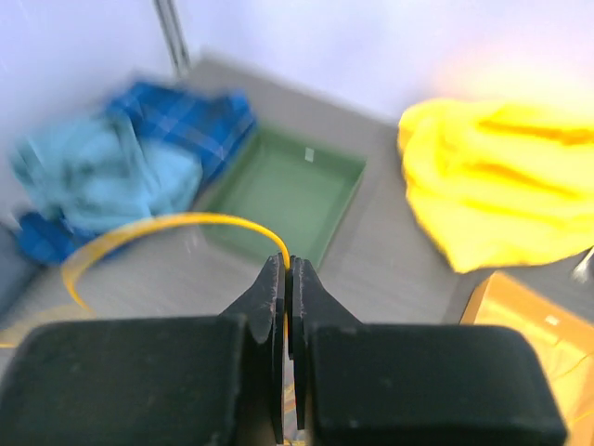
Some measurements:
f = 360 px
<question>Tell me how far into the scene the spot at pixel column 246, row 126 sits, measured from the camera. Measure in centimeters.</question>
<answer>Approximately 59.3 centimeters.</answer>
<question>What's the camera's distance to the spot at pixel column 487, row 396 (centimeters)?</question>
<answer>That's 3.0 centimeters.</answer>
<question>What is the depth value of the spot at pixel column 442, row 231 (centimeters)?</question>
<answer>Looks like 51.8 centimeters.</answer>
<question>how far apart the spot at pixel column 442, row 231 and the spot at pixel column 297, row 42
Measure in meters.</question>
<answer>0.400 meters</answer>
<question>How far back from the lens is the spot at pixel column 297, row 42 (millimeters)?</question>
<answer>Somewhere near 626 millimeters.</answer>
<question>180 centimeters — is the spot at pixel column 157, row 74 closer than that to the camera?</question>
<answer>Yes.</answer>
